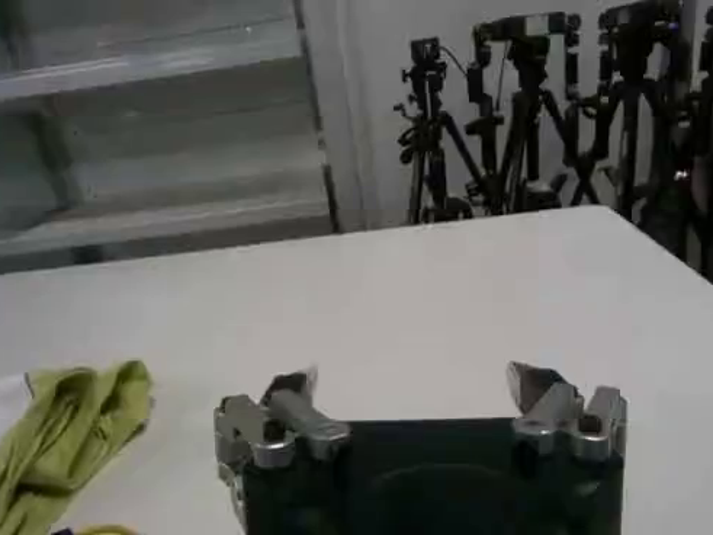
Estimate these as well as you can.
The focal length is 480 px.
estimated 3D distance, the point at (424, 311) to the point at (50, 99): 156.2 cm
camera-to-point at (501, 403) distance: 33.3 cm
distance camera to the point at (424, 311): 47.7 cm
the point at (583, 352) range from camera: 36.9 cm
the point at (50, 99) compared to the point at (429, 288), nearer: The point at (429, 288)
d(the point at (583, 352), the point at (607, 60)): 124.4 cm
